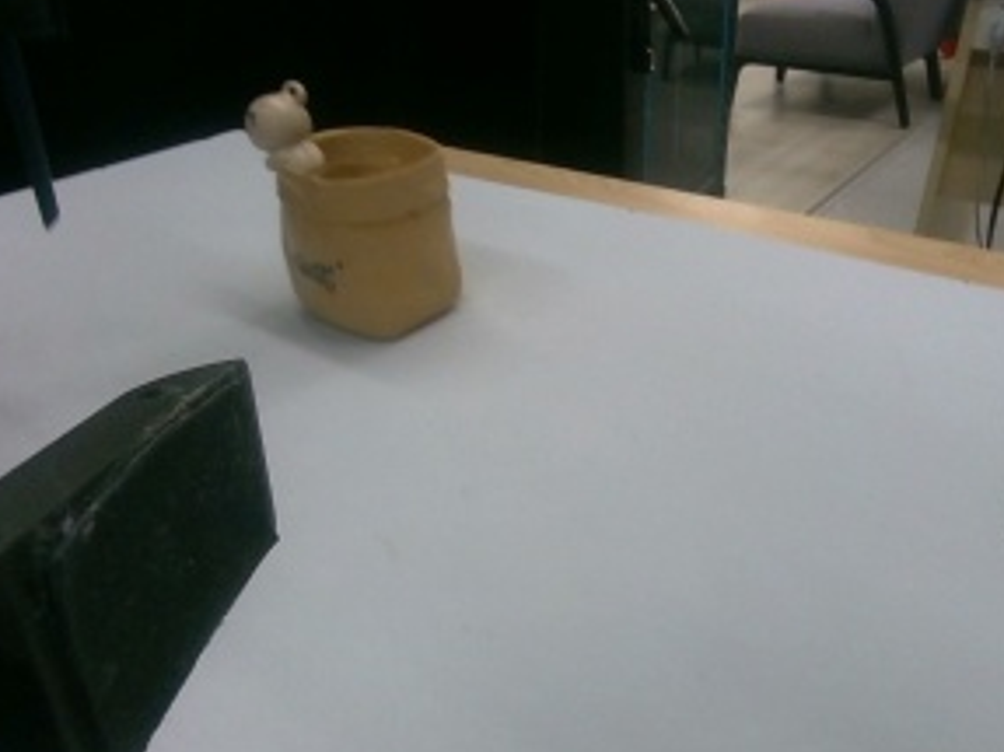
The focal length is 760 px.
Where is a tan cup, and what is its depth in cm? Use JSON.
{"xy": [365, 208], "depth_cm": 31.6}
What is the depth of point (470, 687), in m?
0.203
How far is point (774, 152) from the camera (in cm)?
287.5
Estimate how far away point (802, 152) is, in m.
2.866
